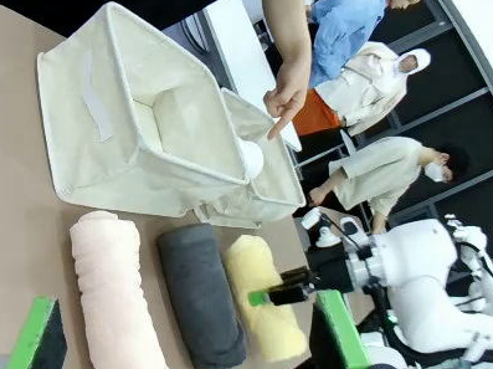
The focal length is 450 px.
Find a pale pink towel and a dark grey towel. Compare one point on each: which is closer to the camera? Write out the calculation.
Pale pink towel: pixel (128, 360), depth ≈ 41.4 cm
Dark grey towel: pixel (211, 329), depth ≈ 56.6 cm
Compare the depths: 41.4 < 56.6
Answer: pale pink towel
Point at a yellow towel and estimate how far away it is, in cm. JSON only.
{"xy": [272, 323], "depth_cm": 70.1}
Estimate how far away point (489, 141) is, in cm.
345.0
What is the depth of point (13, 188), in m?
0.46
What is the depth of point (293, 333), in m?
0.72
